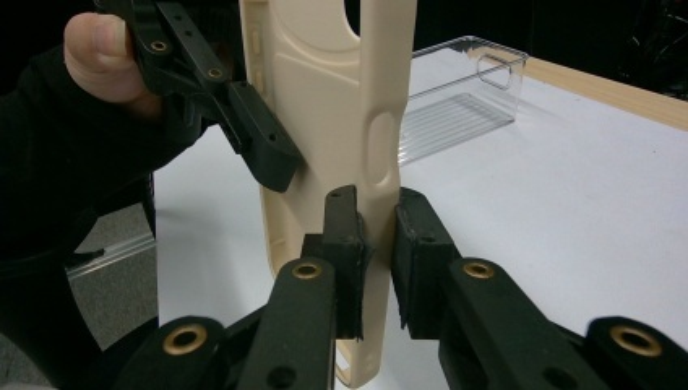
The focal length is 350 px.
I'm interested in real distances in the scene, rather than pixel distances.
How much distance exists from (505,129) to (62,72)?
38.7 centimetres

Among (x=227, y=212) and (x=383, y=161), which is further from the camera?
(x=227, y=212)

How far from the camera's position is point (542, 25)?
140.7 cm

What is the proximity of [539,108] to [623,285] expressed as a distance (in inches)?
9.64

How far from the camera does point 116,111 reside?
0.718 ft

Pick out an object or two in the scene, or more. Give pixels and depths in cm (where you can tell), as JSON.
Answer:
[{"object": "clear box", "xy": [461, 98]}, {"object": "case", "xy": [325, 104], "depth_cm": 9.6}]

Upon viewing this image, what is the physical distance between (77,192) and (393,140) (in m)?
0.28

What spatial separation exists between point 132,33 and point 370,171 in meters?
0.14

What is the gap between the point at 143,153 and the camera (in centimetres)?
24.5

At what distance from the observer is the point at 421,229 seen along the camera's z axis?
0.08m

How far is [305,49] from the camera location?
97mm

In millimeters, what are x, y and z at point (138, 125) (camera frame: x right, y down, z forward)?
(-133, -45, 229)

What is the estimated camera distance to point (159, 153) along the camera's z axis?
24.9 cm

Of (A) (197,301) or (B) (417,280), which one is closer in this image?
(B) (417,280)

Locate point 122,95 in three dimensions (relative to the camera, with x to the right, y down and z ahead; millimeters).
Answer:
(-127, -58, 202)

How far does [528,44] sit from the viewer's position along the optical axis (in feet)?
4.78

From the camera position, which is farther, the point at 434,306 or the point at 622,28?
the point at 622,28

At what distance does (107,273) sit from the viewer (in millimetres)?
1469
